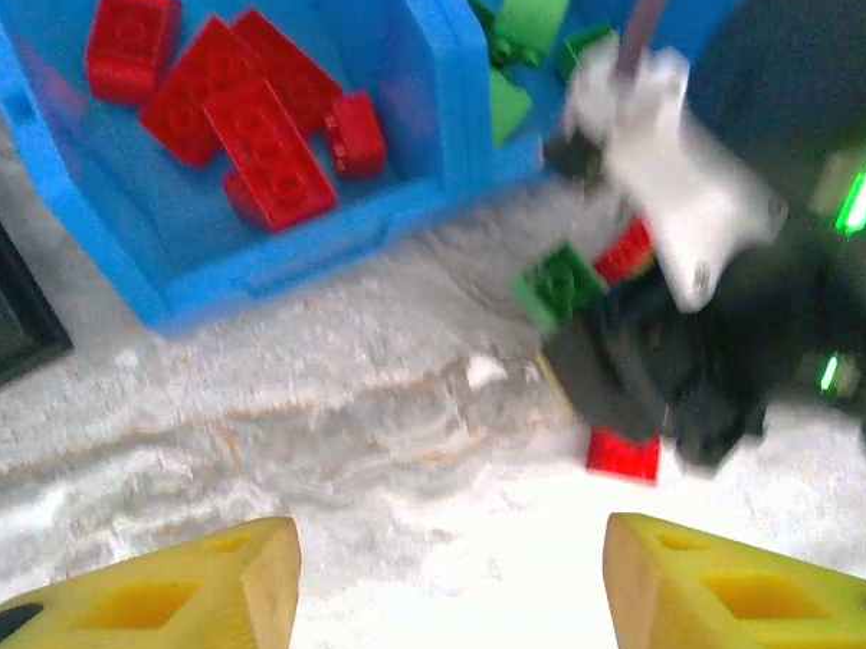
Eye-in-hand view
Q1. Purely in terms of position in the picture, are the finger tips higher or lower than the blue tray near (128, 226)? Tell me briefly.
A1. In the picture, the finger tips appear lower than the blue tray near (128, 226).

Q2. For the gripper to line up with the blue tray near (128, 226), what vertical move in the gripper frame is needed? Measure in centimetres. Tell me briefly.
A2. Jog 1.3 cm up.

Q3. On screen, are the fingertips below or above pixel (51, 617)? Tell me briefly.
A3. In the 2D image, the fingertips are above pixel (51, 617).

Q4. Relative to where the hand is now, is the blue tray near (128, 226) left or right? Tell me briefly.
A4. Pretty sure it's left.

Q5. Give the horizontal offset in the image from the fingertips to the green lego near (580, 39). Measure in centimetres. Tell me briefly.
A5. 7.4 cm right, roughly.

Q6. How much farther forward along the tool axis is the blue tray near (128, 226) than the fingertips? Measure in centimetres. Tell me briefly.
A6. Roughly 15.5 cm.

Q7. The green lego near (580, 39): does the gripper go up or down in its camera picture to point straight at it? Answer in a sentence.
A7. It has to go up to point at the green lego near (580, 39).

